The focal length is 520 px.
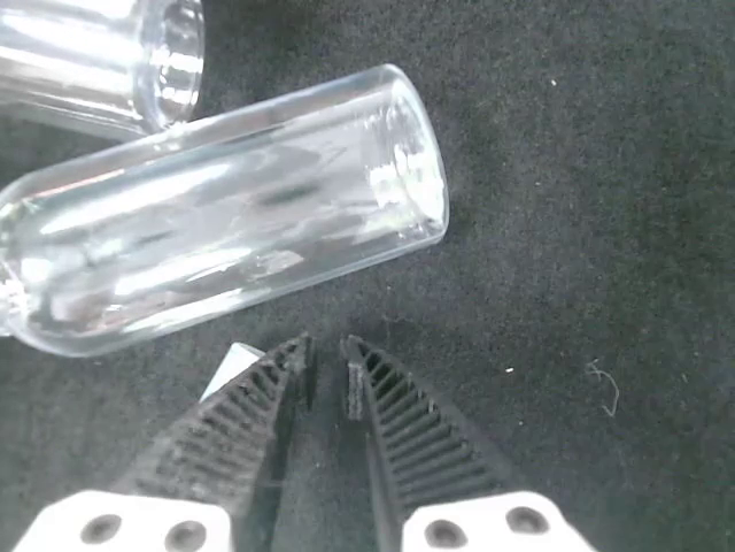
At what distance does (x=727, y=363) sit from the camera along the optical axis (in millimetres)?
143

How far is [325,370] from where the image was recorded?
0.448ft

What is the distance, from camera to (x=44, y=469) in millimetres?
132

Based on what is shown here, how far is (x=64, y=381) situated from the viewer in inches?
5.25

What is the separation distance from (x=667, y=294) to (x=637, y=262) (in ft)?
0.039

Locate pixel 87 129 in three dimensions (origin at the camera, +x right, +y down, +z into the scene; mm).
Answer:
(-69, -35, 132)

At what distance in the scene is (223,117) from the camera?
0.134 meters

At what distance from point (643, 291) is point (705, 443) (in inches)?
1.74

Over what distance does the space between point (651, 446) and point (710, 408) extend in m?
0.020

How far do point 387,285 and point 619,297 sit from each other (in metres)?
0.063

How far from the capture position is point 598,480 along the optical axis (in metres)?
0.140

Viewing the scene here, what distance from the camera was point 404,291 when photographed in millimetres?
139

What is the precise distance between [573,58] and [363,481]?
5.02 inches

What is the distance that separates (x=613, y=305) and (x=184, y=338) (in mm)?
115

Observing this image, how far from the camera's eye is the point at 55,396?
13.3 cm

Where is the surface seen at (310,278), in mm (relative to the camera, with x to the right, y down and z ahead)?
(-13, 3, 136)

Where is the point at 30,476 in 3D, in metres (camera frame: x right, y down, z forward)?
(-0.083, 0.052, 0.131)

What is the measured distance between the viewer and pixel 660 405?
141mm
